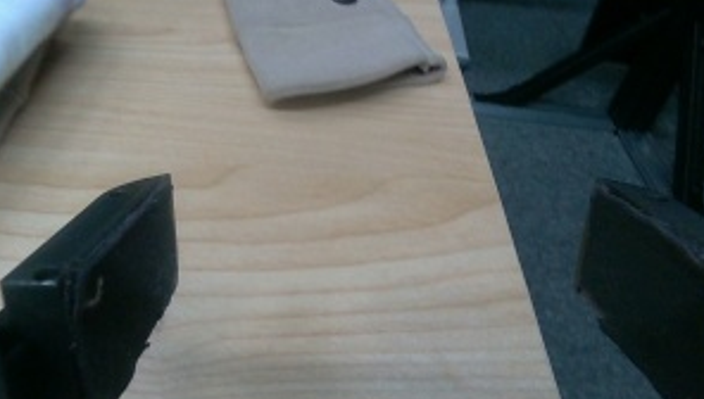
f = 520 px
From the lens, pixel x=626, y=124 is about 122.3 cm away.
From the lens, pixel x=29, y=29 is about 17.4 cm away.
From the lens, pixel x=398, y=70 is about 22.1 cm away.
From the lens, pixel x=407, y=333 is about 14.1 cm away.
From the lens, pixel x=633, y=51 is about 117.2 cm away.
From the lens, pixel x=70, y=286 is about 5.9 cm away.
